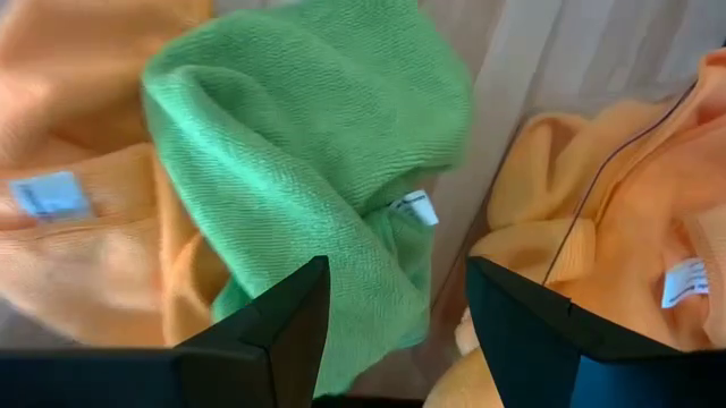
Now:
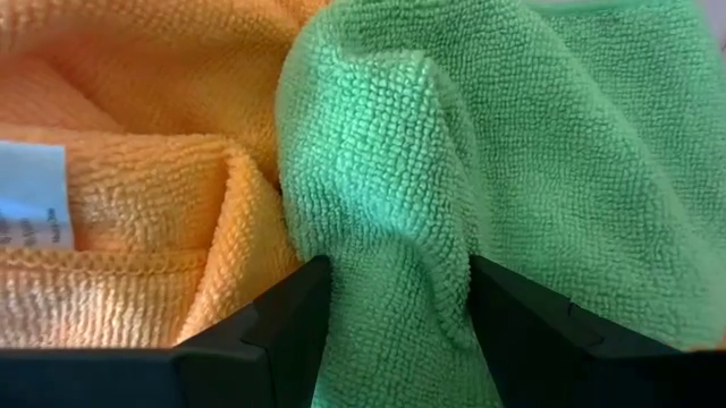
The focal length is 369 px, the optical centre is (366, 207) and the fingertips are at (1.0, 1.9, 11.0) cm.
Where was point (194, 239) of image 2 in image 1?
[148, 199]
